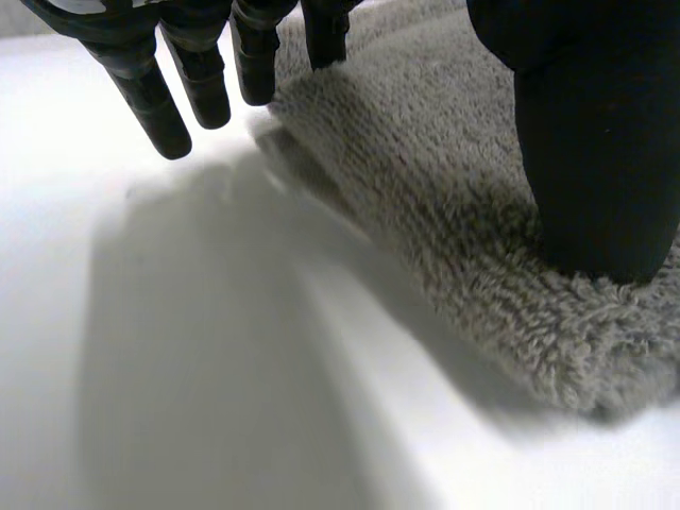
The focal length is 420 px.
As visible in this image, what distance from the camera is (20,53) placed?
37.1cm

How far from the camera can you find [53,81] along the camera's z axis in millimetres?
325

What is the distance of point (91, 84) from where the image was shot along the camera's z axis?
0.321 m
